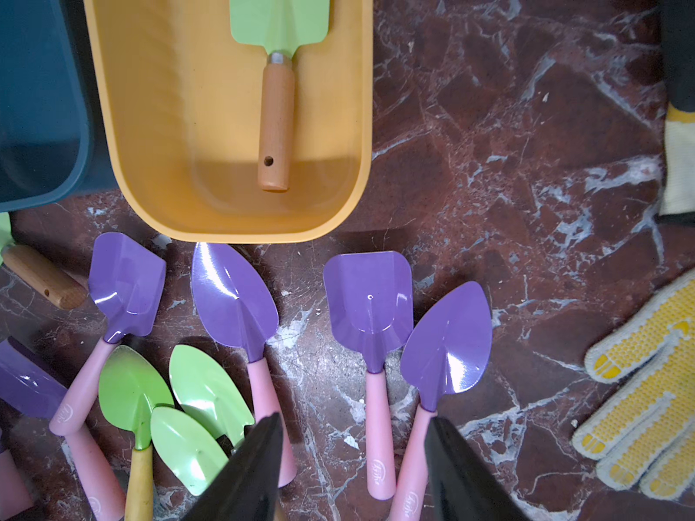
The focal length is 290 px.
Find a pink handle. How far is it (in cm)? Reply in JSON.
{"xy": [377, 413], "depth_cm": 25.3}
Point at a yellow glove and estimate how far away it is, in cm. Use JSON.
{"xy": [687, 418], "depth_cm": 23.8}
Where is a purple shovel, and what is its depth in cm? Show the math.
Pixel: (369, 286)
Opposite edges: (364, 253), (394, 464)
Size in the image = sqrt((394 - 364)^2 + (464 - 253)^2) = 213 px
True size: about 18.0 cm
Depth = focal length * true size / size in the image = 290 * 18.0 / 213 = 24.5 cm
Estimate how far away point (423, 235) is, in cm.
24.0
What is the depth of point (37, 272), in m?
0.251
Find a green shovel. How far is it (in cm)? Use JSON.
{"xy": [134, 389], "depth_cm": 29.0}
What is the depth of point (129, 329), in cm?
27.7
